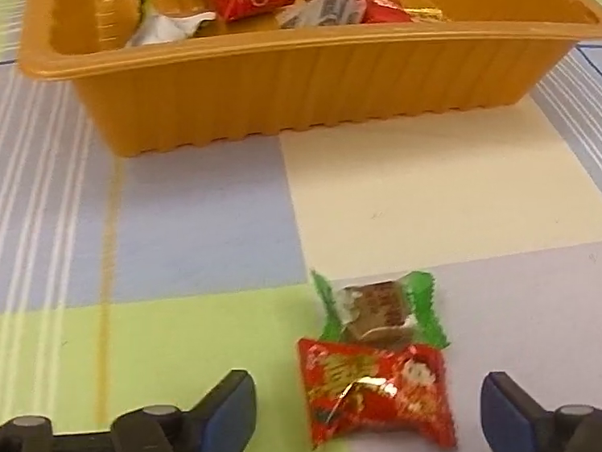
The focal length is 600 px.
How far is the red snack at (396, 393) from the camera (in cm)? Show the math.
Real size ≈ 4.1 cm
Endpoints: (306, 392), (446, 394)
Size in pixels = √((446 − 306)² + (394 − 392)²) = 140 px
Depth = focal length × real size ÷ size in pixels = 600 × 4.1 ÷ 140 = 17.6 cm
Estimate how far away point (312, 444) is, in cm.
15.9
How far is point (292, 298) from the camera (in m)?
0.202
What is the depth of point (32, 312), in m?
0.179
